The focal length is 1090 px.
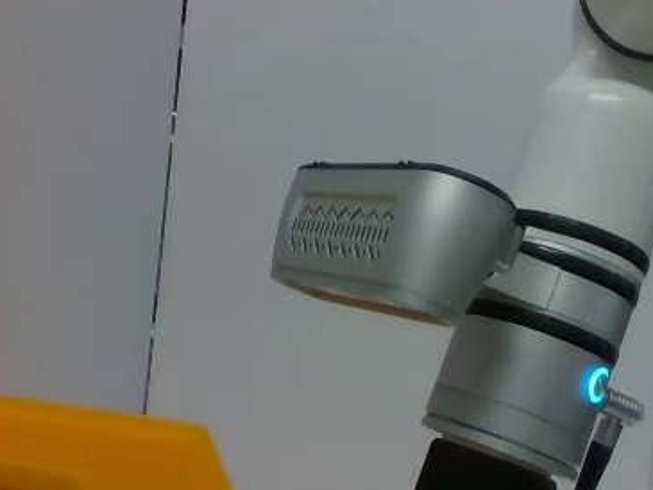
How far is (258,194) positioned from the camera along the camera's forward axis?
0.856 meters

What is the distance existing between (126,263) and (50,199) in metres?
0.110

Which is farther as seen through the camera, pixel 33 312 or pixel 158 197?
pixel 158 197

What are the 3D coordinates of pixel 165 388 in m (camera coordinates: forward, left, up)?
(0.868, 0.129, -0.116)

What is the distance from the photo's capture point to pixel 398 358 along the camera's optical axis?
0.813 metres

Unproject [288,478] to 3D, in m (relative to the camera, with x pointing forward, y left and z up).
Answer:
(0.831, 0.029, -0.180)

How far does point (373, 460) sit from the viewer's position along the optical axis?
813 mm

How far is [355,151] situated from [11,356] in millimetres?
298

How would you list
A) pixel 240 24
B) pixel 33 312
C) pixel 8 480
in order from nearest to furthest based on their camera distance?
pixel 8 480 → pixel 33 312 → pixel 240 24

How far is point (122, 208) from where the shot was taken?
0.827 metres

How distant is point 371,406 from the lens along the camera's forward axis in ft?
2.678

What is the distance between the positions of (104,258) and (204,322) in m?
0.100

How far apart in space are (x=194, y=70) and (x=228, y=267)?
0.531 ft

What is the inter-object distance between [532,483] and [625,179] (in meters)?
0.117

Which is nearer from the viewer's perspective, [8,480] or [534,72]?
[8,480]

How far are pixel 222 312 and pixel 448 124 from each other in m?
0.228

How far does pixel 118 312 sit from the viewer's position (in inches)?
32.84

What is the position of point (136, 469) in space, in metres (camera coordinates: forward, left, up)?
(0.538, 0.094, -0.112)

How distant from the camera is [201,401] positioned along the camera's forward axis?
2.814 feet

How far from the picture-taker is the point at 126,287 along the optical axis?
84.0 cm

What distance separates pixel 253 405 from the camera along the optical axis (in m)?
0.844

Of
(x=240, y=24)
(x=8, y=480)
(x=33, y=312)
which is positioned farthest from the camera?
(x=240, y=24)
